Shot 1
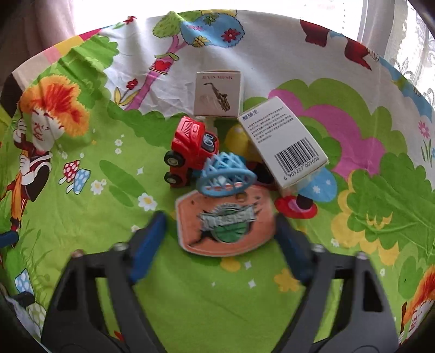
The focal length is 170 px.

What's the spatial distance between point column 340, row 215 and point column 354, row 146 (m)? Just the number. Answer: 0.073
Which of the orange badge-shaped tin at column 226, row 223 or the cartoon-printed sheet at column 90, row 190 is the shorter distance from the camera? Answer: orange badge-shaped tin
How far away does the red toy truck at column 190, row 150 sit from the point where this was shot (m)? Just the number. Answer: 0.104
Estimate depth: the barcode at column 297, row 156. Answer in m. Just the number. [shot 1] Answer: 0.101
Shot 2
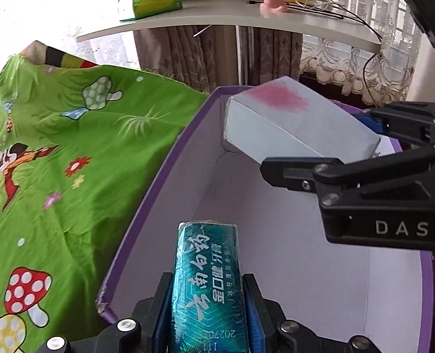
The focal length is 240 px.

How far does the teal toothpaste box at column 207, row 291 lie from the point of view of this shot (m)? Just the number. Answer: 0.091
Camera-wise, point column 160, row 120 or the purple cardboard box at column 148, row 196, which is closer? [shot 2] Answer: purple cardboard box at column 148, row 196
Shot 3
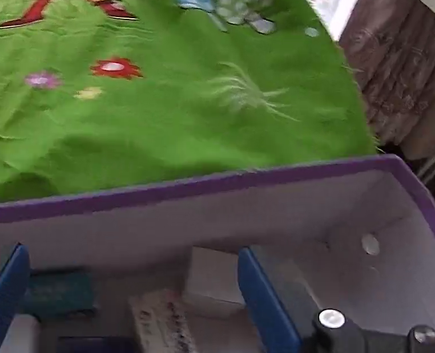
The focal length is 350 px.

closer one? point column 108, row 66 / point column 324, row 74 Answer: point column 108, row 66
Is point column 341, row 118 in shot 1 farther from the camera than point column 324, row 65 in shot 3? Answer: no
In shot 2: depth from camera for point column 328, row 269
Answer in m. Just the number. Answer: 0.245
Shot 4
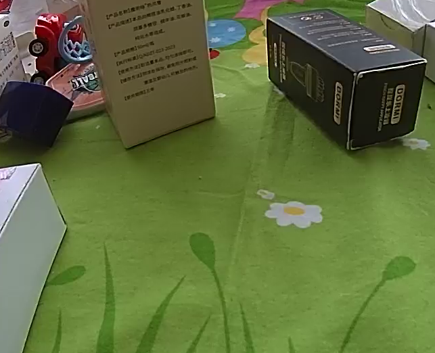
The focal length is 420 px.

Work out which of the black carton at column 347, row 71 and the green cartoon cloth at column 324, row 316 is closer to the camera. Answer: green cartoon cloth
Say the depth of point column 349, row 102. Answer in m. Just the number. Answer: 0.161
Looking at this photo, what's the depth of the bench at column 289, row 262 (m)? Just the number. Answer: 0.137
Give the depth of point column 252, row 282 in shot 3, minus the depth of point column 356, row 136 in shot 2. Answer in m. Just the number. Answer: -0.030
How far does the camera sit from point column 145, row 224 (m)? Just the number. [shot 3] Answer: 0.186
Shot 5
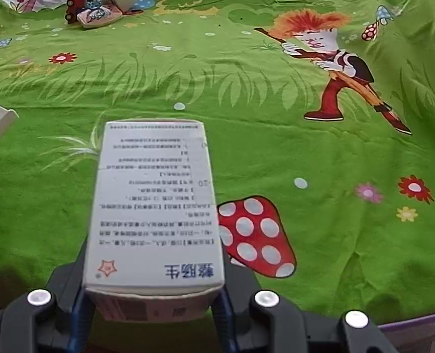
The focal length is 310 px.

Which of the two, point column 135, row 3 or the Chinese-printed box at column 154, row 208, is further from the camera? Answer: point column 135, row 3
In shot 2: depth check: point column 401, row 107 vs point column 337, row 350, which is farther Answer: point column 401, row 107
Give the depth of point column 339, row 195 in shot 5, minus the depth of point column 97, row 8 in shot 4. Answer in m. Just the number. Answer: 0.050
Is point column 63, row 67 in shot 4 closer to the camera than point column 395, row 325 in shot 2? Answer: no
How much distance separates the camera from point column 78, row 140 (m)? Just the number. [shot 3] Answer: 0.174
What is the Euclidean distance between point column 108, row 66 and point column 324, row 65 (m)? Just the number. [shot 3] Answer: 0.167
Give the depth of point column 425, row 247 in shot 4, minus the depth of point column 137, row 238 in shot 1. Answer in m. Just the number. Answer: 0.054
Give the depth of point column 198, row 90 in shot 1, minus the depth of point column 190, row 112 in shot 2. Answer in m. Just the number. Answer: -0.163
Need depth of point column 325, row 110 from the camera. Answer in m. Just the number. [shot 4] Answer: 0.183
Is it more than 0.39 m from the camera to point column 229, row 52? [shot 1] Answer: no
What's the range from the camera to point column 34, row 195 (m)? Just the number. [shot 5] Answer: 0.193
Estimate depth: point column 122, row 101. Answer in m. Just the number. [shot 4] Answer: 0.189
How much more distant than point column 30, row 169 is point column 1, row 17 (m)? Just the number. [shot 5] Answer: 0.197
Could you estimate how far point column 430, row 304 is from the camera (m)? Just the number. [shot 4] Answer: 0.116
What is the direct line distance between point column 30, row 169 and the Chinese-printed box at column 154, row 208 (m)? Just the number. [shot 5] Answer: 0.172
